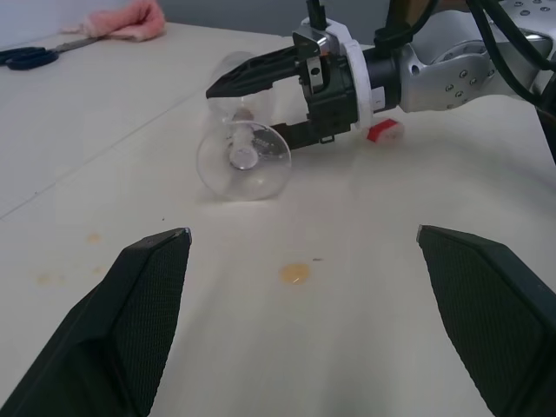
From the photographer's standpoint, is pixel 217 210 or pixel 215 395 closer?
pixel 215 395

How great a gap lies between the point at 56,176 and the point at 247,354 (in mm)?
234

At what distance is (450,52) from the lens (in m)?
0.228

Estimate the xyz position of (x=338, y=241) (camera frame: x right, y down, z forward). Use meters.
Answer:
(0.042, 0.021, 0.237)

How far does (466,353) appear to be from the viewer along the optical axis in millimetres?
78

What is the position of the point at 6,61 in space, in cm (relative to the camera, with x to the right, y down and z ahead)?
(-41.2, -23.0, 50.8)

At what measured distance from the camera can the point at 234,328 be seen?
0.614 feet

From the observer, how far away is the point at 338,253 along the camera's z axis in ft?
0.751

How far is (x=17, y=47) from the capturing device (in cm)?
57.2

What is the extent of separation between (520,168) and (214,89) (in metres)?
0.279

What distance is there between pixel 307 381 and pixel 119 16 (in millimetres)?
661

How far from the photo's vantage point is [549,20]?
8.33 inches

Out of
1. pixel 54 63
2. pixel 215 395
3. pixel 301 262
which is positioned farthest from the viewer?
pixel 54 63

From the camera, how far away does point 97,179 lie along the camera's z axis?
289 millimetres

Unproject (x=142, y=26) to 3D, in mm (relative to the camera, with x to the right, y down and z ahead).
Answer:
(-237, -327, 588)

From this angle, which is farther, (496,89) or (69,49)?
(69,49)

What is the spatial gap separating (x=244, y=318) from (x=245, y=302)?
0.011 meters

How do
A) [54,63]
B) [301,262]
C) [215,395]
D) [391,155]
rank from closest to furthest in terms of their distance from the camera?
[215,395]
[301,262]
[391,155]
[54,63]

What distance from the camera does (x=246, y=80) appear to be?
243 millimetres

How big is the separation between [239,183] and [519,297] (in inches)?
9.21

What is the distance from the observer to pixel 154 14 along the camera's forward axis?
23.43 inches

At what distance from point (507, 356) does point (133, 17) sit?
709 mm

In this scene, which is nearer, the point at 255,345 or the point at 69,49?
the point at 255,345
